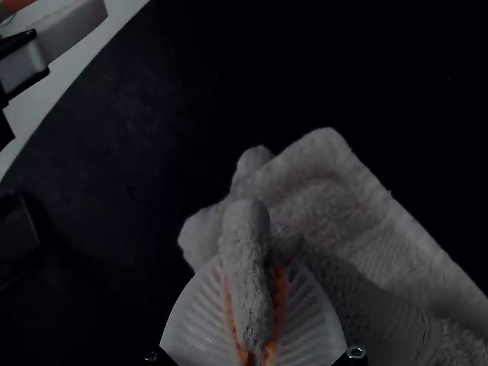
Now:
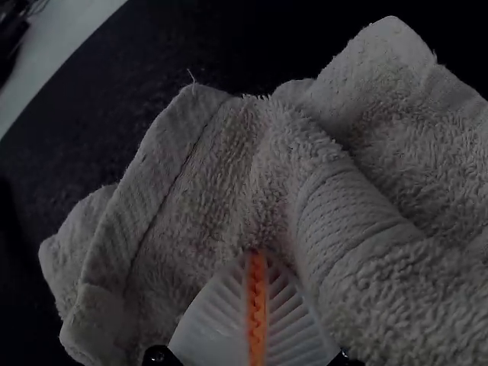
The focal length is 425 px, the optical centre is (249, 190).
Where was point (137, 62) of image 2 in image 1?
[138, 106]
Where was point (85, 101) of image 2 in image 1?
[98, 135]
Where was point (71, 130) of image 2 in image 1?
[91, 159]
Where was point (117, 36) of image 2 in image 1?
[113, 77]
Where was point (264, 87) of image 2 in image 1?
[238, 140]
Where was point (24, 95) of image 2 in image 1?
[25, 118]
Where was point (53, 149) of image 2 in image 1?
[78, 173]
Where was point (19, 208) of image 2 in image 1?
[56, 221]
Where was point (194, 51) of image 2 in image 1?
[184, 104]
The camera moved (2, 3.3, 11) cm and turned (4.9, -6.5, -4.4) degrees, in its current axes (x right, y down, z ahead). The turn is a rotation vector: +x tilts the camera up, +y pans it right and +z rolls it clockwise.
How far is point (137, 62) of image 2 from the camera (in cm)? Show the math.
Same point in image 1: (138, 106)
Lens distortion: too large to triangulate
Depth ≈ 24.3 cm
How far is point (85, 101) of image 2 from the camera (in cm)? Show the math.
Same point in image 1: (98, 135)
Lens distortion: too large to triangulate
Depth ≈ 26.0 cm
